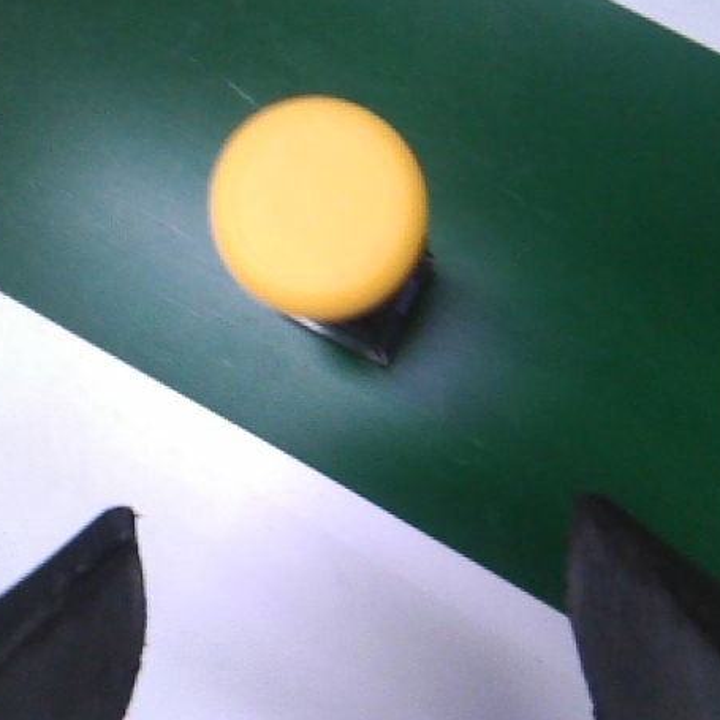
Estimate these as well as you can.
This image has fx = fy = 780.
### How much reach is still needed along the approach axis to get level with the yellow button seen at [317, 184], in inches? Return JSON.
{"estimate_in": 0.6}

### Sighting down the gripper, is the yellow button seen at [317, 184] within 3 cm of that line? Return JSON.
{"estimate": false}

